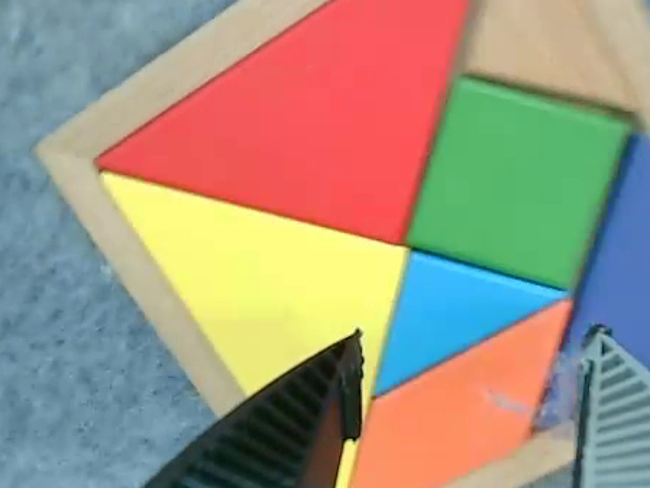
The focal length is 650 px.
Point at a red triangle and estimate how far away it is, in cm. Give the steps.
Pixel: (314, 128)
Edges: (292, 26), (412, 204)
Apparent size = sqrt((412 - 292)**2 + (204 - 26)**2) = 215 px
True size ~ 4.2 cm
Distance = focal length * true size / apparent size = 650 * 4.2 / 215 = 12.7 cm
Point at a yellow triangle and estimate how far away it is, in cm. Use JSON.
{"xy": [275, 287], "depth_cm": 14.1}
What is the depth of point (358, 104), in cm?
13.0
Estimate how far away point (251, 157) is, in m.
0.135
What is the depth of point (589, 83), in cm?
13.0
